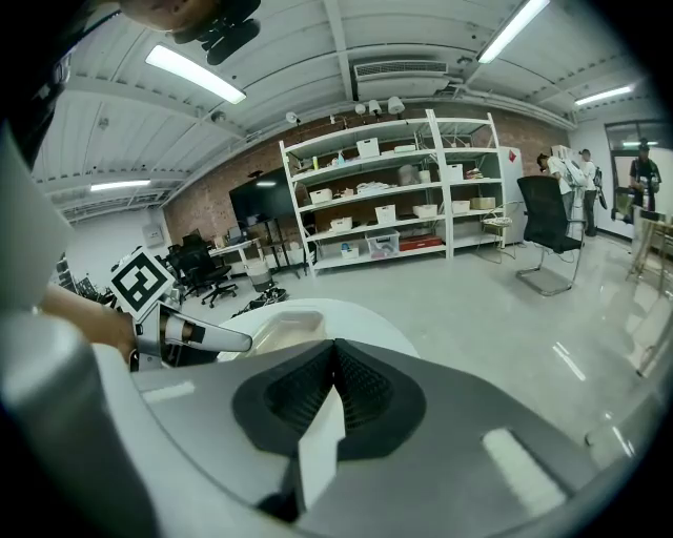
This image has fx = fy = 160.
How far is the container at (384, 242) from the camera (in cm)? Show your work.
Actual size ≈ 41.9 cm
Edge pixels: (369, 247), (399, 240)
Size in the image = √((399 - 369)² + (247 - 240)²) = 31 px
Distance from the camera = focal length · actual size / size in the image = 160 · 41.9 / 31 = 216.3 cm
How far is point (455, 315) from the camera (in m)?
1.11
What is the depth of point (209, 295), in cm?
242.1
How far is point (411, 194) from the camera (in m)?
2.49
